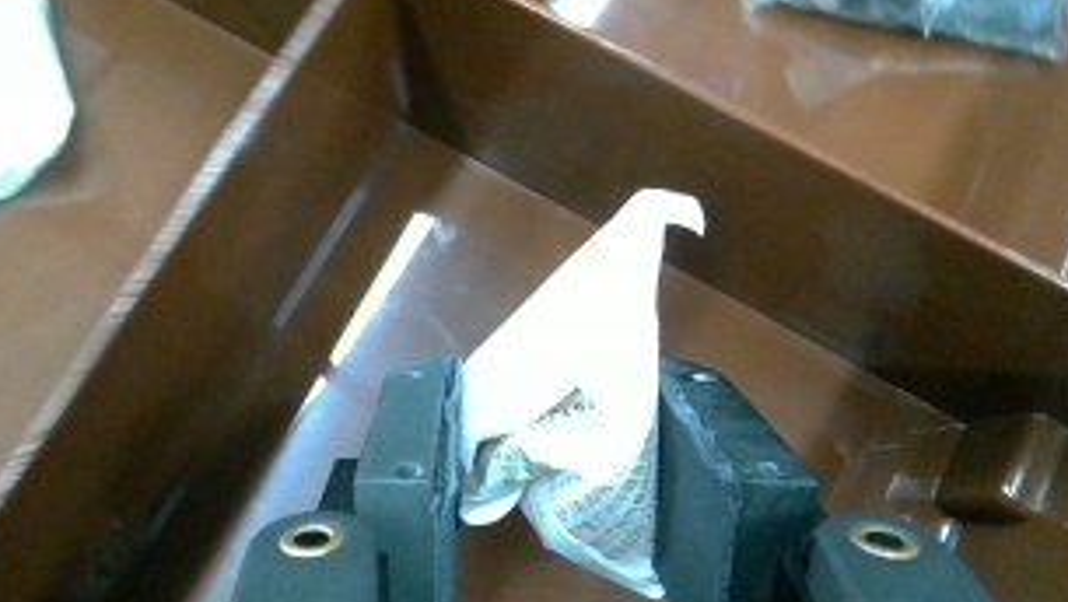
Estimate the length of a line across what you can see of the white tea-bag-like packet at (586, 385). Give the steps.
Physical size ≈ 2.4 cm
Edge pixels: (463, 371), (654, 393)
Apparent size = √((654 - 463)² + (393 - 371)²) = 192 px
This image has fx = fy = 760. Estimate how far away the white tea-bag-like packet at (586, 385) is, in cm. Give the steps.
Depth = focal length · physical size / apparent size = 760 · 2.4 / 192 = 9.5 cm
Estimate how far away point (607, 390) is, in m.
0.090
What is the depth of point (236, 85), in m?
0.144
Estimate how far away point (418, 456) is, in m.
0.077
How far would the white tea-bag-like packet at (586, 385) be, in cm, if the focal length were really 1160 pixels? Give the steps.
Depth = focal length · physical size / apparent size = 1160 · 2.4 / 192 = 14.5 cm
